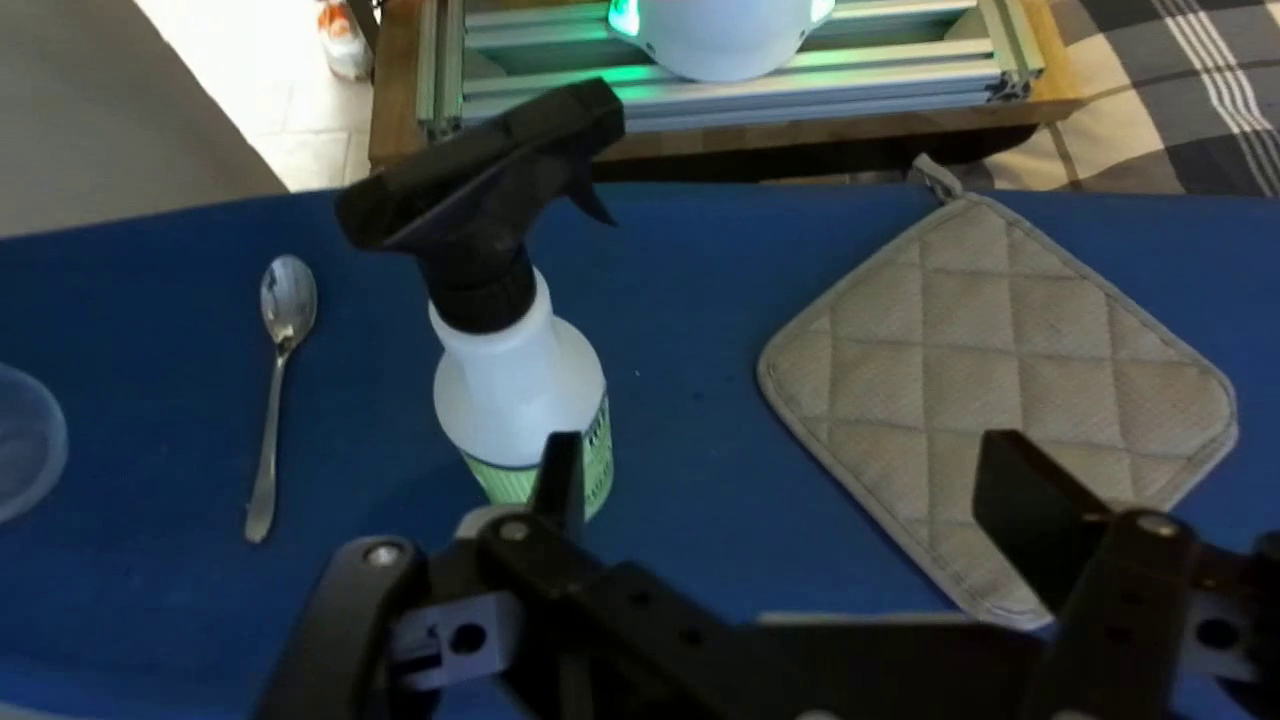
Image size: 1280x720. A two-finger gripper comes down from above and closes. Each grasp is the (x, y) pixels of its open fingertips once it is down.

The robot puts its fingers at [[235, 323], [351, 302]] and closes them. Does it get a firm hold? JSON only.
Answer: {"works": true}

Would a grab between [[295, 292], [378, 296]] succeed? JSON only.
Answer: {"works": false, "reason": "finger_hits_object"}

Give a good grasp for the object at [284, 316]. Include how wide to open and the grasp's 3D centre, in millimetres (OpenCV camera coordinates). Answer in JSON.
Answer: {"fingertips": [[252, 310], [333, 303]], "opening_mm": 50, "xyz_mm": [-219, -36, 456]}

